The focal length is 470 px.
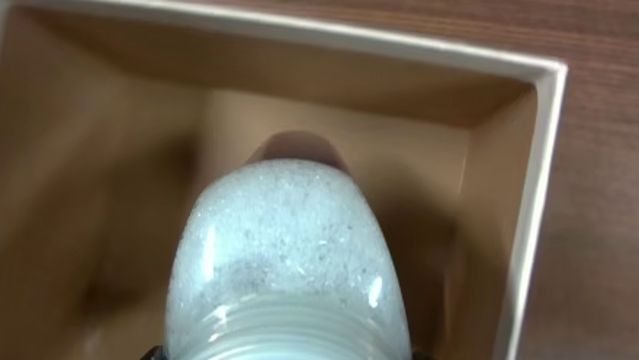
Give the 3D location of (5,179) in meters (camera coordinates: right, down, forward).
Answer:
(-0.116, 0.000, 0.169)

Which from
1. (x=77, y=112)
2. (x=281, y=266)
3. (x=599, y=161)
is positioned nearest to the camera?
(x=281, y=266)

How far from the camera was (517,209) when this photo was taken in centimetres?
14.1

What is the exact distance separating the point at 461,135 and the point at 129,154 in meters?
0.171

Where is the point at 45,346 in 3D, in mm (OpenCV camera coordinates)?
(-128, 77, 211)

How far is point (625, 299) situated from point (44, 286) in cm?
26.9

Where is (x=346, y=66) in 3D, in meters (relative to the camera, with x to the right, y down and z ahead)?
(0.009, -0.041, 0.171)

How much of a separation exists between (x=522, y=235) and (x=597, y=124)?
0.127 meters

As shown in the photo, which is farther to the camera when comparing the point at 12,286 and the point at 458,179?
the point at 458,179

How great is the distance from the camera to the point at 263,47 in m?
0.164

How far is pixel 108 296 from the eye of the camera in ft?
0.801

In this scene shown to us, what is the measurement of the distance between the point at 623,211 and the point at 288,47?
18.0 centimetres

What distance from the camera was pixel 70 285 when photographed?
0.224 m

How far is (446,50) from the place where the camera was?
14.6 cm

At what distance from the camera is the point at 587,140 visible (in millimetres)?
231

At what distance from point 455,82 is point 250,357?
0.416 feet

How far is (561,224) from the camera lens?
230 mm

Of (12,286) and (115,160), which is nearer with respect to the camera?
(12,286)

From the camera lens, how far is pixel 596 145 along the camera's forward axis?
0.231 metres

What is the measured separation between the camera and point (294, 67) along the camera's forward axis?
0.185 m

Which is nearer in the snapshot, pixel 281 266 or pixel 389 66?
pixel 281 266

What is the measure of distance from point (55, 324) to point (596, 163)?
0.885ft

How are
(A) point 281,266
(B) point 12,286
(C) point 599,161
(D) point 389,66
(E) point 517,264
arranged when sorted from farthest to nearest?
1. (C) point 599,161
2. (B) point 12,286
3. (D) point 389,66
4. (E) point 517,264
5. (A) point 281,266
